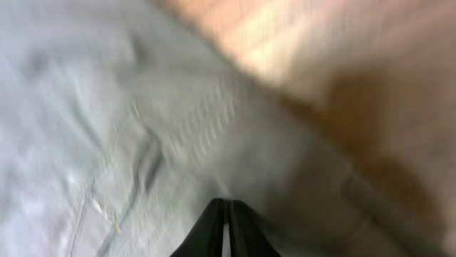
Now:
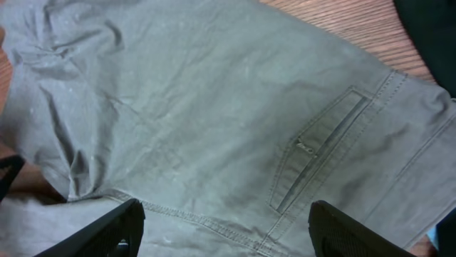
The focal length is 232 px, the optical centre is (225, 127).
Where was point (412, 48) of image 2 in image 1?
out of view
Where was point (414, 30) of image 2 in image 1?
out of view
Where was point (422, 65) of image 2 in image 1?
out of view
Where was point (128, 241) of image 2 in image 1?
on the gripper
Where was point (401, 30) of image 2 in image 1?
out of view
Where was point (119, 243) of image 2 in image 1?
on the gripper
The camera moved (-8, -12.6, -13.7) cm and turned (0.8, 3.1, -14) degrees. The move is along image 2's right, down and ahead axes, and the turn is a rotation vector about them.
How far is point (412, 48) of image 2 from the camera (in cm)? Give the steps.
Match in image 1: out of view, so can't triangulate
Estimated depth ≈ 18.6 cm
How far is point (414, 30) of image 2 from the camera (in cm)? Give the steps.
Match in image 1: out of view, so can't triangulate
Estimated depth ≈ 18.1 cm
